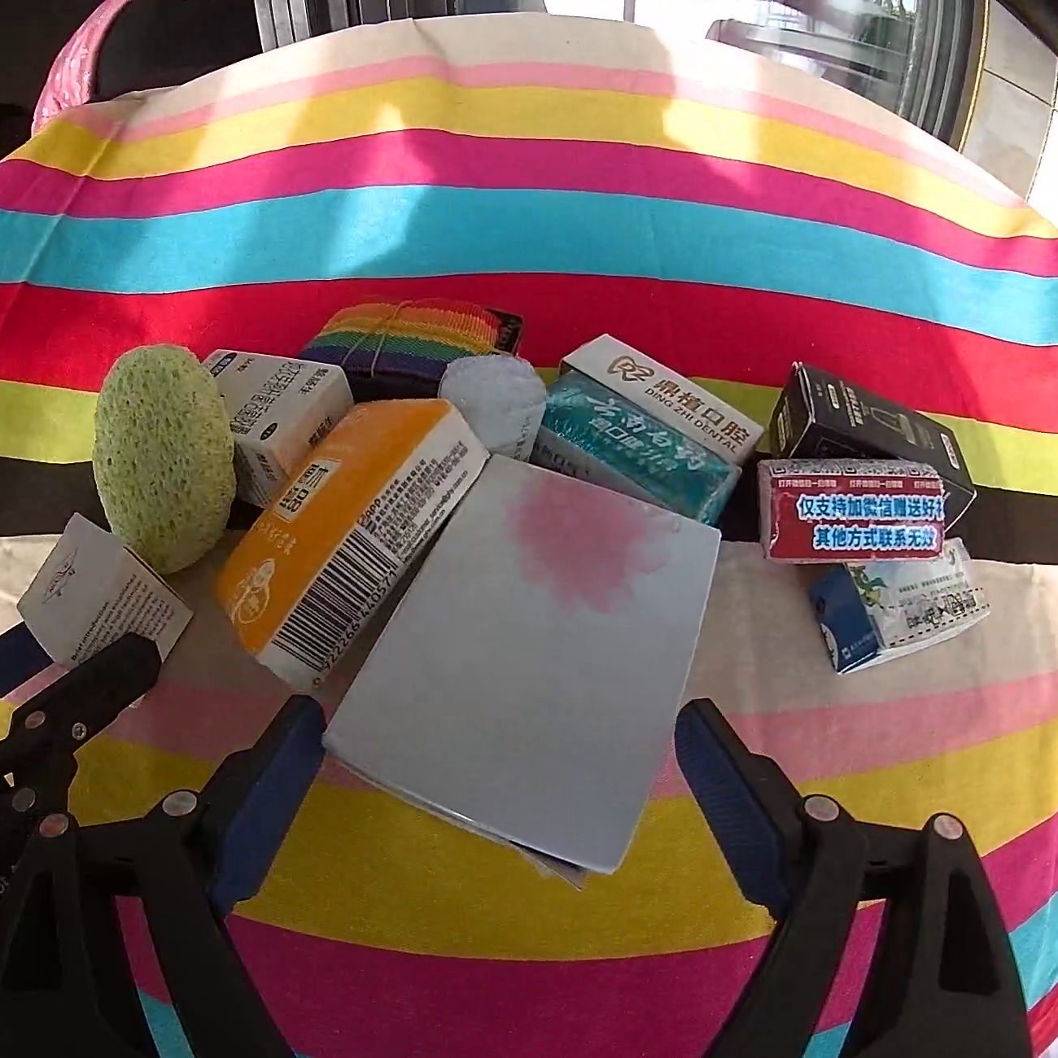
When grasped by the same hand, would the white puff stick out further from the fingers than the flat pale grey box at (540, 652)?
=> no
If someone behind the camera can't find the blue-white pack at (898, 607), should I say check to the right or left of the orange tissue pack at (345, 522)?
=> right
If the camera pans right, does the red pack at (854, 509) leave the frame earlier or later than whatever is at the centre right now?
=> later
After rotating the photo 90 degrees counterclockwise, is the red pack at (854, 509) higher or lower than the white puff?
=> higher
